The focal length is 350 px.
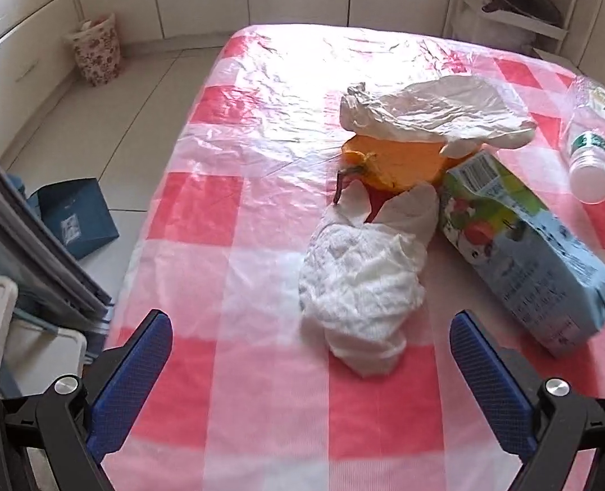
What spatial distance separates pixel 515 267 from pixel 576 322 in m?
0.047

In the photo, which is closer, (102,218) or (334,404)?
(334,404)

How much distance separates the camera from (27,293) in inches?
18.73

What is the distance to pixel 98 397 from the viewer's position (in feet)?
0.223

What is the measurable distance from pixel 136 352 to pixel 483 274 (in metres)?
0.169

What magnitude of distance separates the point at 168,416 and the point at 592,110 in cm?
38.2

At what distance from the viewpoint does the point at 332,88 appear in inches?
11.29

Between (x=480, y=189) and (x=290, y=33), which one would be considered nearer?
(x=480, y=189)

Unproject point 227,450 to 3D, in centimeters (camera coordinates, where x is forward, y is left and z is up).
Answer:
(13.4, 3.4, -9.4)

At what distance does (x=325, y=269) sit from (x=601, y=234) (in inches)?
8.99

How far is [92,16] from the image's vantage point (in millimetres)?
1006

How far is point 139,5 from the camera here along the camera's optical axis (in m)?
1.004

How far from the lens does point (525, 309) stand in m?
0.156

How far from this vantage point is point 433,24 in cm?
103.1

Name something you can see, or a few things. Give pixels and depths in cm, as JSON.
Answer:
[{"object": "crumpled white tissue", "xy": [362, 295], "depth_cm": 16.6}, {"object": "small floral waste basket", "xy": [98, 48], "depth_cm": 98.9}, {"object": "red-and-white checked table", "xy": [255, 413], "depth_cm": 14.6}, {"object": "light blue juice carton", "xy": [525, 256], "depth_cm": 15.5}, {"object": "orange wrapper", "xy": [396, 166], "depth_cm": 19.9}, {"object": "white plastic bag", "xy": [435, 113], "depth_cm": 18.7}]

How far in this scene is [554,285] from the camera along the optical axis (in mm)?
140

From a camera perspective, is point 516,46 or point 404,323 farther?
point 516,46

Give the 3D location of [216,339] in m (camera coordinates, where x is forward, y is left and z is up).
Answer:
(0.166, 0.043, -0.048)
